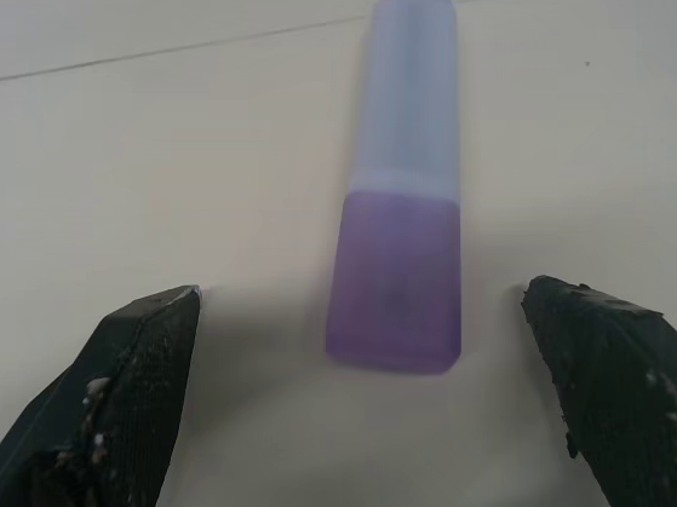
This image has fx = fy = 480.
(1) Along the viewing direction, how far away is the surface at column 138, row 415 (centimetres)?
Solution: The surface at column 138, row 415 is at a depth of 6.8 cm.
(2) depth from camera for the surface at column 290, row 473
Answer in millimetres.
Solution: The surface at column 290, row 473 sits 85 mm from the camera.
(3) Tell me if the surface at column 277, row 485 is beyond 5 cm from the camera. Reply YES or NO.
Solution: YES
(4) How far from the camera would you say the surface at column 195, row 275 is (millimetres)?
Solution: The surface at column 195, row 275 lies at roughly 106 mm from the camera.
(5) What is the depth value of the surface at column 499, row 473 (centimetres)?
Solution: The surface at column 499, row 473 has a depth from the camera of 8.6 cm.
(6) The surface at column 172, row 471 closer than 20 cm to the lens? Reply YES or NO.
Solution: YES
